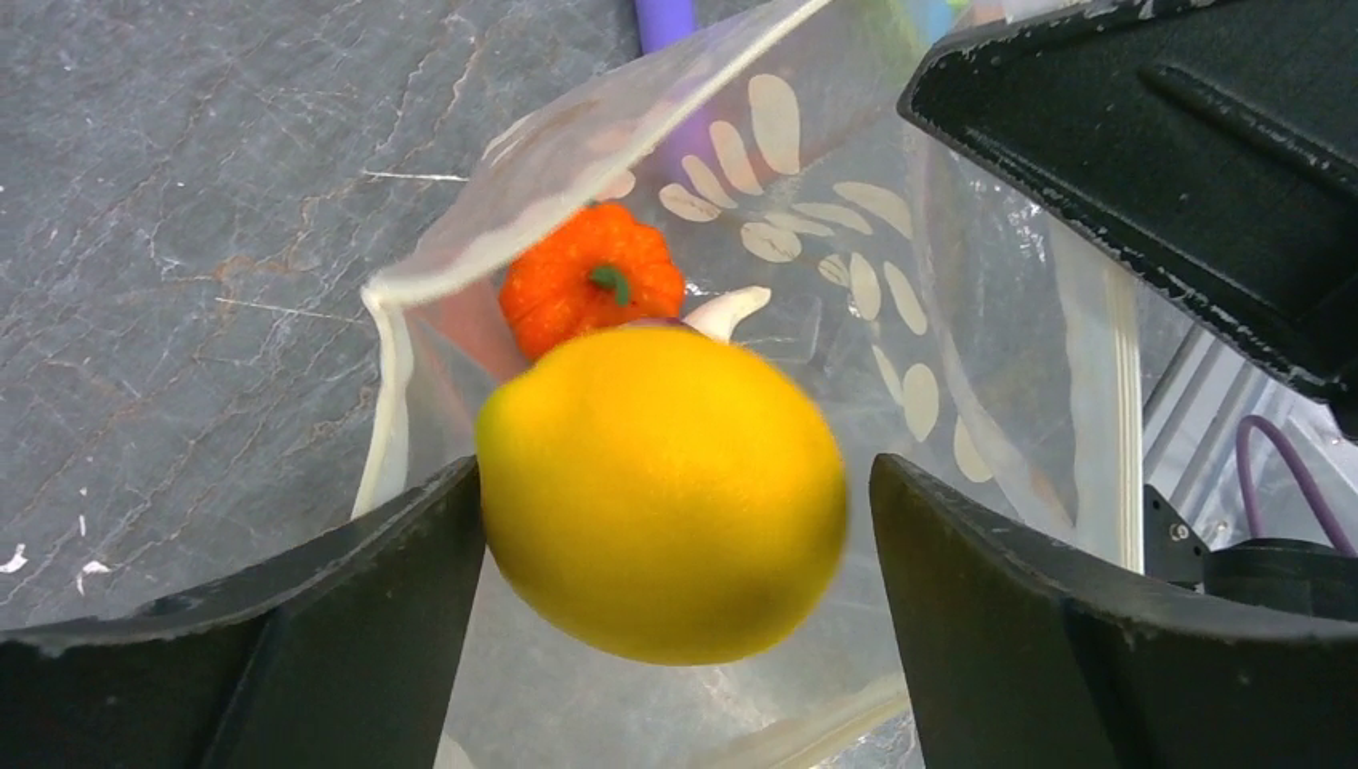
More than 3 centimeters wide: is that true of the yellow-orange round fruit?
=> yes
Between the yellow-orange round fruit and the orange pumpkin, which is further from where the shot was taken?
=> orange pumpkin
